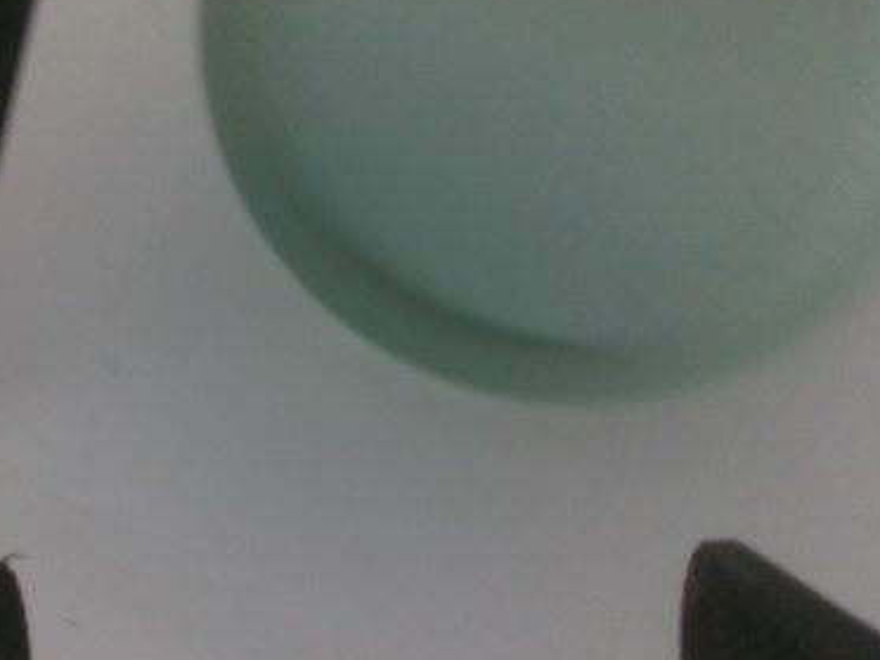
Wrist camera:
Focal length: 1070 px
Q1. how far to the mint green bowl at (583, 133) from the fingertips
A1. My estimate: 7.5 in.

